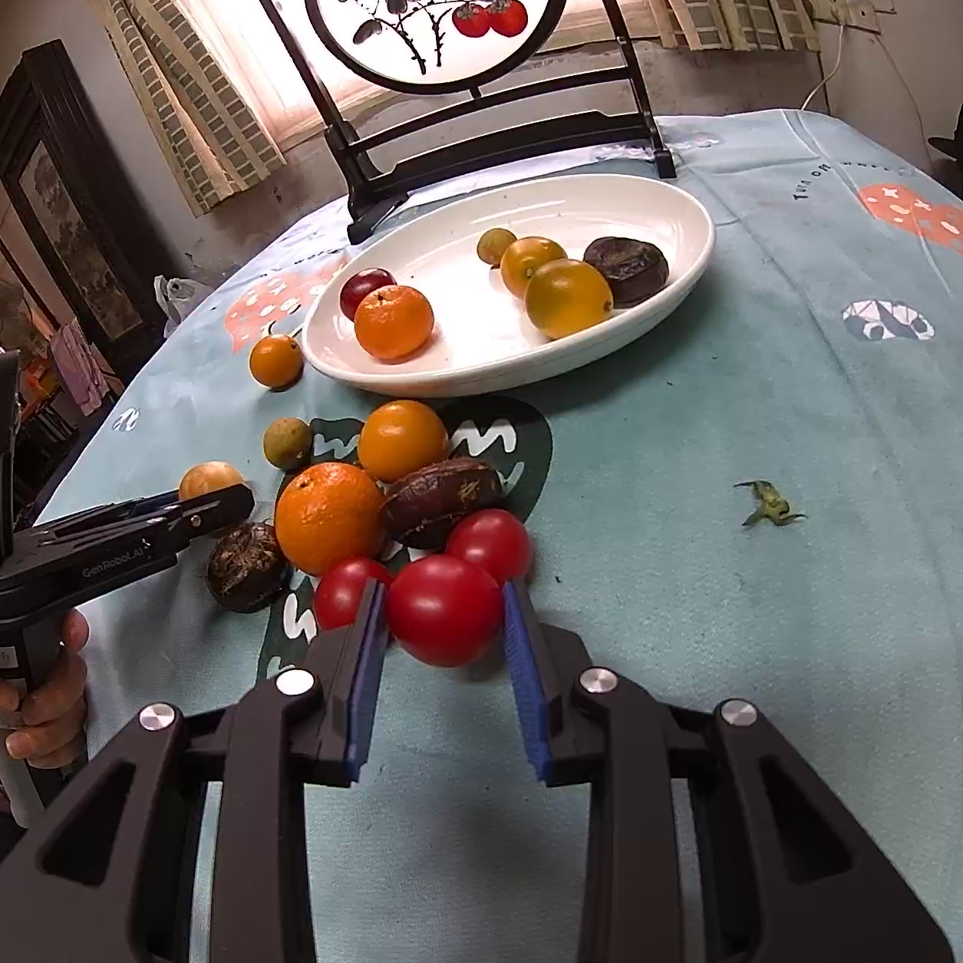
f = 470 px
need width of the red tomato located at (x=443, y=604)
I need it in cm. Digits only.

2.8

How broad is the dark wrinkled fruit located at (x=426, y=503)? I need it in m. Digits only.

0.021

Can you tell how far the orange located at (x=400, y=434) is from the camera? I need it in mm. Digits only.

185

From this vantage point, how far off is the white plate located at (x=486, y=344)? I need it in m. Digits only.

0.238

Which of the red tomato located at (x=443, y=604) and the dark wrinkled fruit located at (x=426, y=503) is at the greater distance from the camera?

dark wrinkled fruit

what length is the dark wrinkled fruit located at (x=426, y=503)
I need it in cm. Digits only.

4.1

